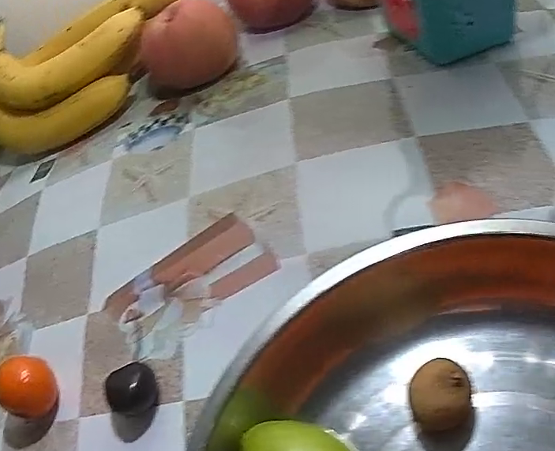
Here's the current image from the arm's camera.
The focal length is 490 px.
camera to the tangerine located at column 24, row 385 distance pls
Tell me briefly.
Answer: 216 millimeters or so.
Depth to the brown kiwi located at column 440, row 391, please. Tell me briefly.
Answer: Somewhere near 155 millimeters.
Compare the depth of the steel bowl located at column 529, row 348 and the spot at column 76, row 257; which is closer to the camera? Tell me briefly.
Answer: The steel bowl located at column 529, row 348 is closer.
